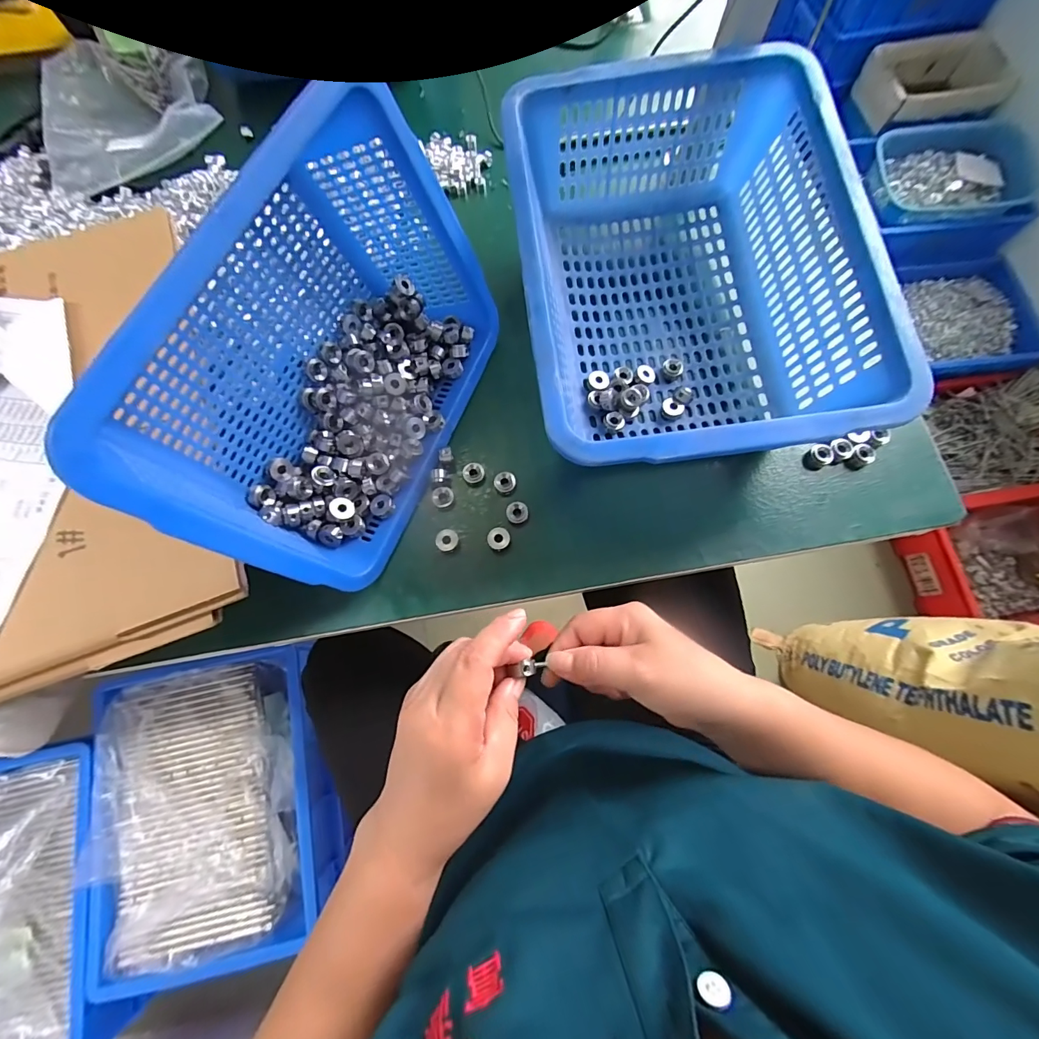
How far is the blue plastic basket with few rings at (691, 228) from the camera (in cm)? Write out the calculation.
Opposite edges: (685, 54), (745, 454)
Physical span: about 36.1 cm
Span in the image = sqrt((745 - 685)^2 + (454 - 54)^2) = 404 px
Focal length: about 440 px
Depth = focal length * physical span / span in the image = 440 * 36.1 / 404 = 39.3 cm
